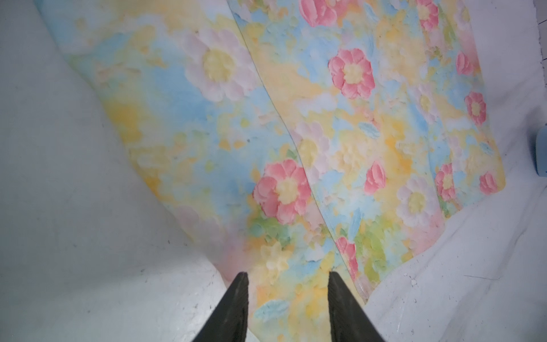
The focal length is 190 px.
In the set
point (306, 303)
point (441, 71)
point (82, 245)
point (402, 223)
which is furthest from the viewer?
point (441, 71)

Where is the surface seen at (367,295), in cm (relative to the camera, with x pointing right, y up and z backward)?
(7.7, -10.7, -17.8)

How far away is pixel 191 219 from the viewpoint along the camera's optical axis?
0.131m

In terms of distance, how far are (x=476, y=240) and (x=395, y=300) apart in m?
0.150

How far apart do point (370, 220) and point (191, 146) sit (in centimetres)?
16.2

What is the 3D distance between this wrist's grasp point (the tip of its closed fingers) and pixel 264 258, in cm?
5.4

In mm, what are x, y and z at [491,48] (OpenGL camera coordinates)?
(291, 163, -270)

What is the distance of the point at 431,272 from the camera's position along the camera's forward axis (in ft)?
0.706

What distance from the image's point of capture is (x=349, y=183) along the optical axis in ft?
0.547

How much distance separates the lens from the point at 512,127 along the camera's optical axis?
0.286m

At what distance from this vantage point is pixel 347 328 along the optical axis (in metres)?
0.064

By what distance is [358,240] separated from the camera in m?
0.173

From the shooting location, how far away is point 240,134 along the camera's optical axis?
134 mm

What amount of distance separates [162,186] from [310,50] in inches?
5.75

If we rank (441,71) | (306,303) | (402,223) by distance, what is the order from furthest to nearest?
(441,71) > (402,223) > (306,303)

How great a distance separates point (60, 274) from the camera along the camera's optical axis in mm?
110

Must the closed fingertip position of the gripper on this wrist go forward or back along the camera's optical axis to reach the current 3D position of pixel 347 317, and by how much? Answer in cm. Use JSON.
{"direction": "back", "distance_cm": 2.7}

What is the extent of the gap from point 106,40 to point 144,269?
13.5 cm

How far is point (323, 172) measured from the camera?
0.515 feet

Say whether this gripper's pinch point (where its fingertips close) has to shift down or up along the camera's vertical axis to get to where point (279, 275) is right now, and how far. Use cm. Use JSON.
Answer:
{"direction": "down", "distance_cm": 2.5}

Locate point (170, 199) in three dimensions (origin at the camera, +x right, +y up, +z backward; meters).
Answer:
(-0.075, -0.017, -0.128)

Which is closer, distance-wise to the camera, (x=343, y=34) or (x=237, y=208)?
(x=237, y=208)

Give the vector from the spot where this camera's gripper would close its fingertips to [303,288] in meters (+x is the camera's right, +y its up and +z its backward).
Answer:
(0.017, -0.038, -0.062)

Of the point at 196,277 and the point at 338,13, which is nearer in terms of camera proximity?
the point at 196,277

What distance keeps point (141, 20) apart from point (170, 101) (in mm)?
50

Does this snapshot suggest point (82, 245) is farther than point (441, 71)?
No

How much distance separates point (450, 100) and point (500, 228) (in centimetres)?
19.2
